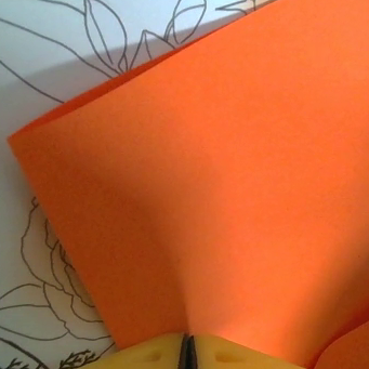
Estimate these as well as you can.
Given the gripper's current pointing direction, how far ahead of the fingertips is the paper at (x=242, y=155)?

0.6 inches

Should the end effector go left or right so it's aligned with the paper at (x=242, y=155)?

right

